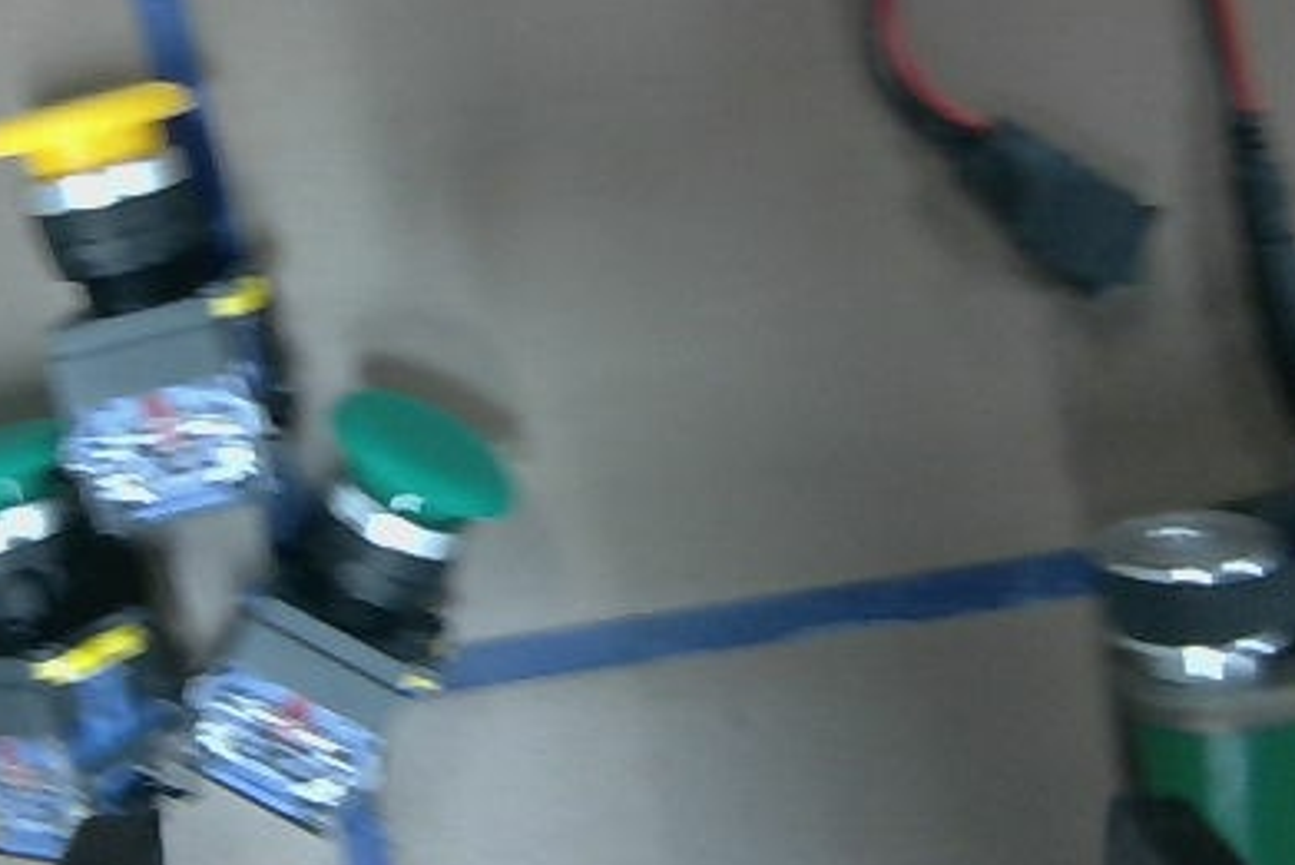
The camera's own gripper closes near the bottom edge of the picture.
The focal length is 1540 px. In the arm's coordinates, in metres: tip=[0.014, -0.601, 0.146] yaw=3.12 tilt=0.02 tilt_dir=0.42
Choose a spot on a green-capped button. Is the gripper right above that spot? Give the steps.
Green-capped button: at (432, 472)
Going straight down, the gripper lands at: (580, 479)
Error right in the picture ≈ -0.028 m
Error up in the picture ≈ 0.010 m
Picture right, in the arm's axes = (cos(yaw), sin(yaw)) = (cos(3.12), sin(3.12)) = (-1.000, 0.022)
Picture up, in the arm's axes = (-sin(yaw), cos(yaw)) = (-0.022, -1.000)
Move = error right * picture right + error up * picture up = -0.028 * (-1.000, 0.022) + 0.010 * (-0.022, -1.000) = (0.028, -0.011) m
New position = tip + move = (0.014, -0.601) + (0.028, -0.011) = (0.042, -0.612) m
Length of the move = sqrt(0.028^2 + (-0.011)^2) = 0.030 m
Lined up (within 0.02 m)? 0.030 >= 0.02, so no
